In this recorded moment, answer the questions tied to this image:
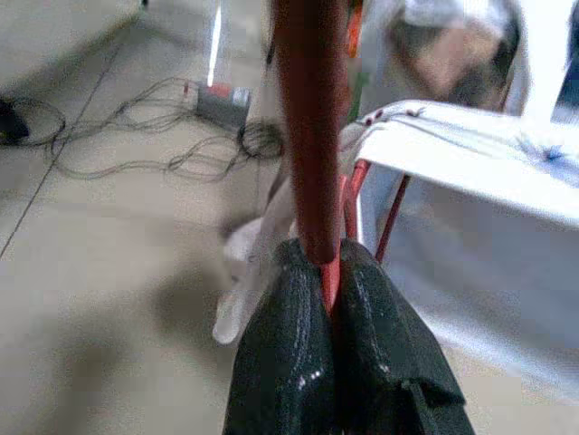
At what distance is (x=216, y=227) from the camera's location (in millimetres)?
911

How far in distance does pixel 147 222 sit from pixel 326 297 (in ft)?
2.847

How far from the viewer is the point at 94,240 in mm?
817

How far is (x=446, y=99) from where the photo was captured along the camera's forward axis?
375mm

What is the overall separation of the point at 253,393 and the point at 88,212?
0.913 meters

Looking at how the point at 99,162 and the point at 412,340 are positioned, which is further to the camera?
the point at 99,162

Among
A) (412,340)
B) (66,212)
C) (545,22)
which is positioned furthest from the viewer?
(66,212)

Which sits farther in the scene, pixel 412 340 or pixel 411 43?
pixel 411 43

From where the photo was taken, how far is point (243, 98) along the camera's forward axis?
105.8 centimetres

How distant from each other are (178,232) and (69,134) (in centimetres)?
38.8

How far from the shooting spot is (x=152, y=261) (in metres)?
0.829

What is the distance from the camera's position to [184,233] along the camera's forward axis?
2.886 feet

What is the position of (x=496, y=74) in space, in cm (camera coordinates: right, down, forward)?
(20.1, -14.0, 35.5)

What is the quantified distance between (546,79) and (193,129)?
894 mm

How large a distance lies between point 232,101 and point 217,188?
0.275 metres

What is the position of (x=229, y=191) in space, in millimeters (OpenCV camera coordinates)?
(-164, -71, 979)

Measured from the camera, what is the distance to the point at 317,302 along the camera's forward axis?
6.7 cm

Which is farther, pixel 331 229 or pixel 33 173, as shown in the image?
pixel 33 173

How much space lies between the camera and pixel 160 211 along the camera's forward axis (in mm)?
890

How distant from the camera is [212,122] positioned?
1086 millimetres

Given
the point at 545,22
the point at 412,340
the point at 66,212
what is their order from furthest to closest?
the point at 66,212
the point at 545,22
the point at 412,340

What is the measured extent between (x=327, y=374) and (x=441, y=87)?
37.6 centimetres

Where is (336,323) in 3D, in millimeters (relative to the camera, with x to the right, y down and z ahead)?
(9, 20, 71)
